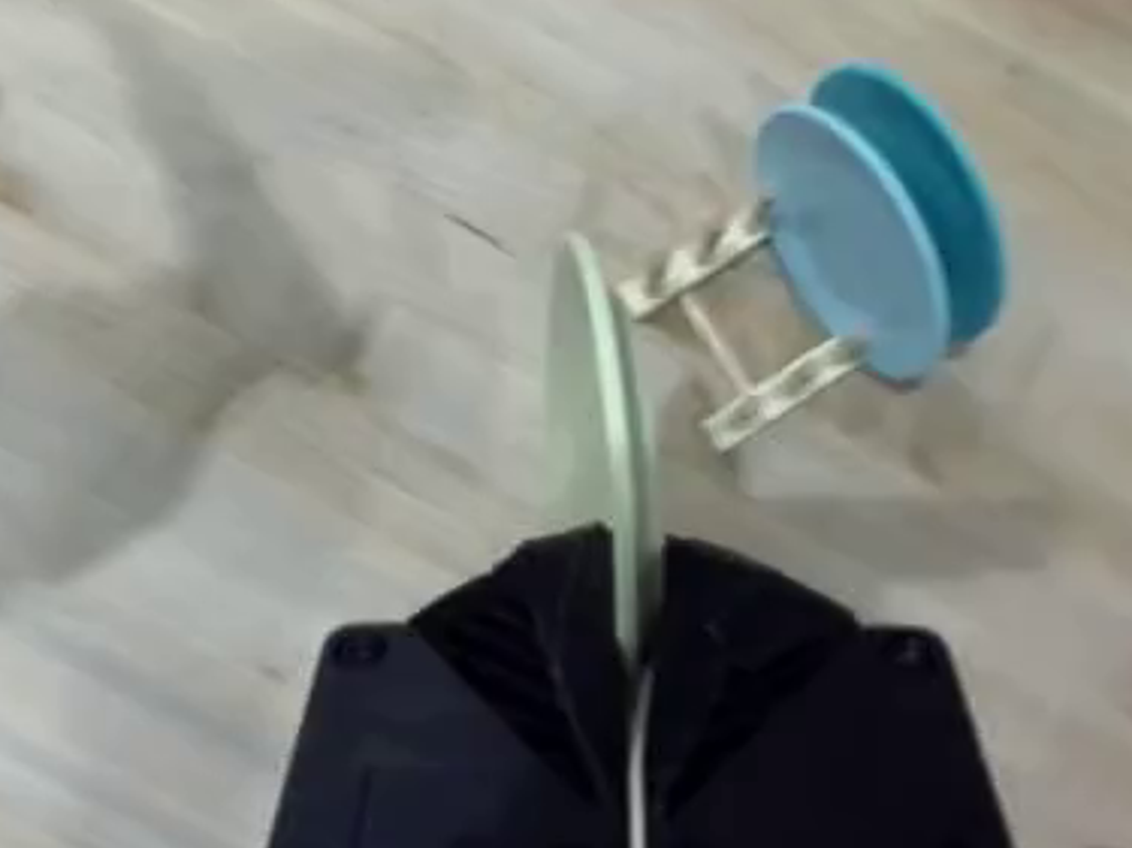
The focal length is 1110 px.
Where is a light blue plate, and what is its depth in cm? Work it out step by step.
Position in the image: (858, 258)
Opposite edges: (778, 109), (921, 375)
Span in the image = √((921 - 778)² + (375 - 109)²) = 302 px
Actual span ≈ 11.7 cm
Depth = focal length × actual span / span in the image = 1110 × 11.7 / 302 = 43.0 cm
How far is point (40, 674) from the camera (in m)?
0.476
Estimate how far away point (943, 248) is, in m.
0.395
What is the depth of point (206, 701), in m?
0.477
